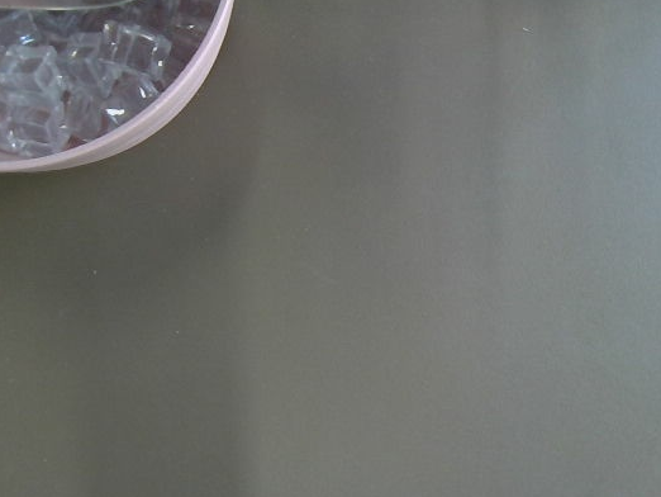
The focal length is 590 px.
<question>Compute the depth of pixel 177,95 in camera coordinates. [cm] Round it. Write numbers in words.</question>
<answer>twenty-five centimetres</answer>
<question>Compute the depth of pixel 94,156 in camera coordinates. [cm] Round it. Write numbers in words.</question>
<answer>twenty-six centimetres</answer>
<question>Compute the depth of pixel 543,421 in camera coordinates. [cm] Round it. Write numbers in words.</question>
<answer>thirty-three centimetres</answer>
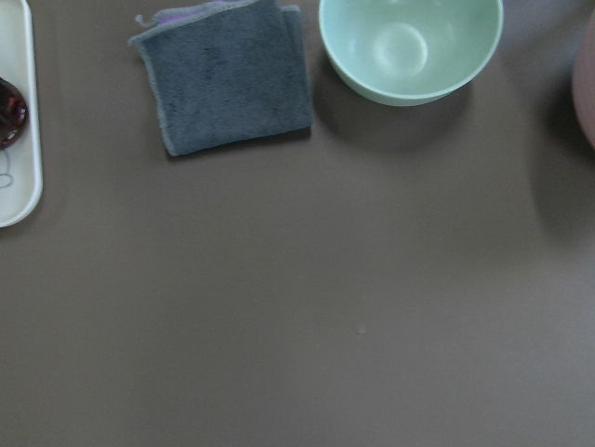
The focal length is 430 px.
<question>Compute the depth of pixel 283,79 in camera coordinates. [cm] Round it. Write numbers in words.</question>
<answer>thirty-six centimetres</answer>
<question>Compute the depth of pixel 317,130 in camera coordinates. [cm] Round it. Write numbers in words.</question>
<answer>thirty-six centimetres</answer>
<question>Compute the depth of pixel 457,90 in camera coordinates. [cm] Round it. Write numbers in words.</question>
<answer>thirty-six centimetres</answer>
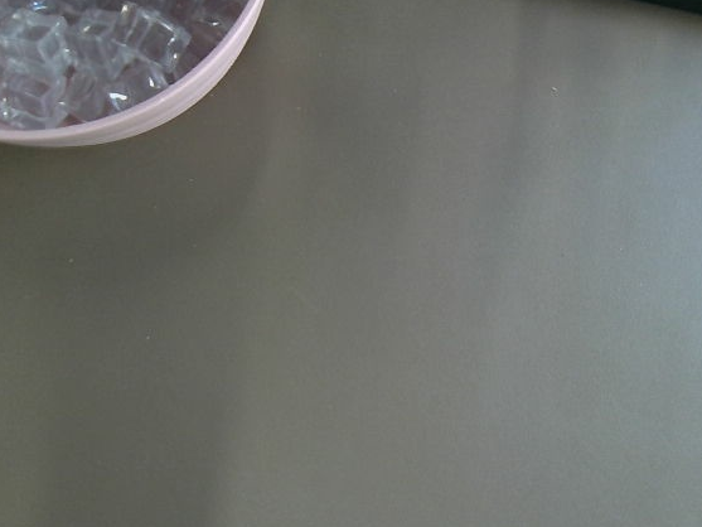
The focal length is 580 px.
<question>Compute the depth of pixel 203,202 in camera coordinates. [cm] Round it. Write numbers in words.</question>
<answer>thirty-two centimetres</answer>
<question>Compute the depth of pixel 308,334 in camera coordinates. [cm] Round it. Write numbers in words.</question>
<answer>thirty-two centimetres</answer>
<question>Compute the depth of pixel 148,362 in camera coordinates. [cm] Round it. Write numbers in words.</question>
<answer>thirty-one centimetres</answer>
